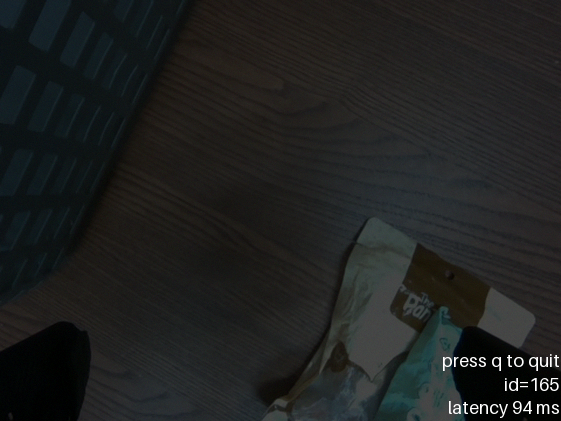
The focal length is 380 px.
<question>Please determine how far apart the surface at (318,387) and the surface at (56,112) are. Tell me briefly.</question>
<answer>Estimated: 25.6 cm.</answer>
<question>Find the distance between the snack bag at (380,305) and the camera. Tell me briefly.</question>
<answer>Approximately 30.7 cm.</answer>
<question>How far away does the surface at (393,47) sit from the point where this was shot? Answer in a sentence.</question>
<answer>That's 31.4 cm.</answer>
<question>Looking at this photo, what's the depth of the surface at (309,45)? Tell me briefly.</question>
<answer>About 31.7 cm from the camera.</answer>
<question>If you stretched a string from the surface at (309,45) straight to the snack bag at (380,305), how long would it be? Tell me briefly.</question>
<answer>Somewhere around 22.2 cm.</answer>
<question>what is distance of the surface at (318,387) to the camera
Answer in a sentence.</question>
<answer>The depth is 28.8 cm.</answer>
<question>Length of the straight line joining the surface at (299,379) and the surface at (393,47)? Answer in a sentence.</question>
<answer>It comes to 28.7 cm.</answer>
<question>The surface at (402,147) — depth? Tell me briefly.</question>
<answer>31.5 cm, roughly.</answer>
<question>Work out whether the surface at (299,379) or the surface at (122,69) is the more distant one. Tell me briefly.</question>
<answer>Looks like the surface at (299,379).</answer>
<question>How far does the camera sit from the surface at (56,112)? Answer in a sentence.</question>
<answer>The depth is 19.8 cm.</answer>
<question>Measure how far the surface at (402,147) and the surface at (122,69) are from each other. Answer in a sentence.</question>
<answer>That's roughly 22.0 cm.</answer>
